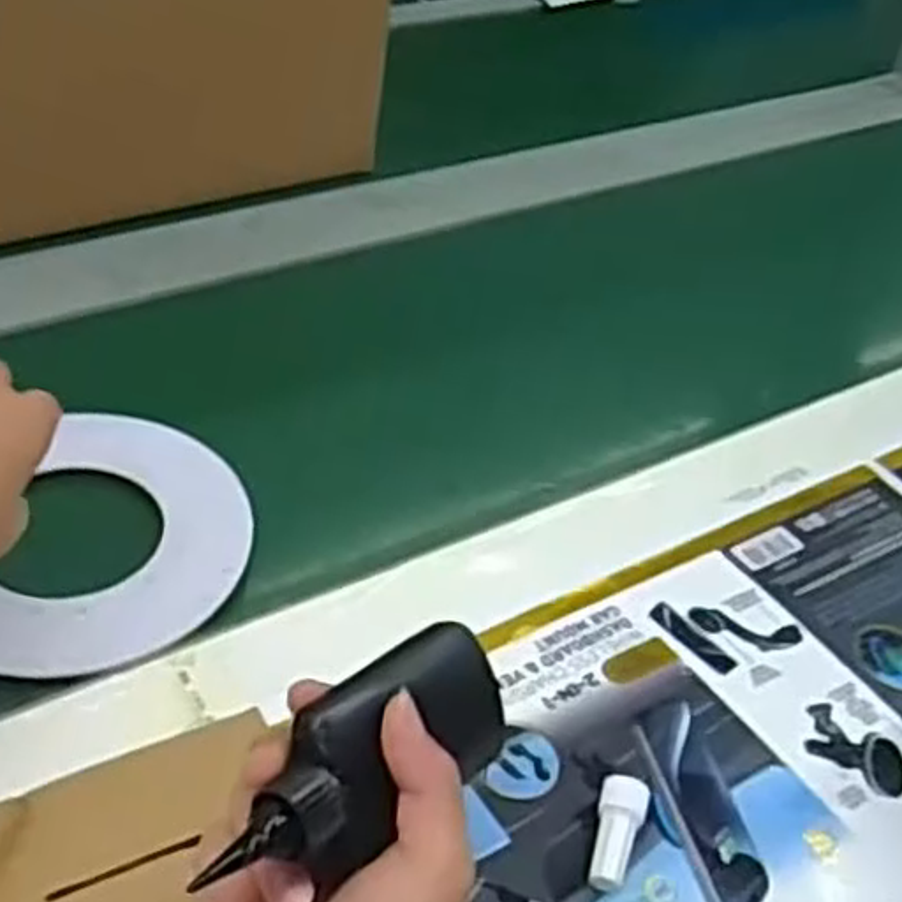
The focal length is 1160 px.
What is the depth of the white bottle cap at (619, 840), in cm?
51.4
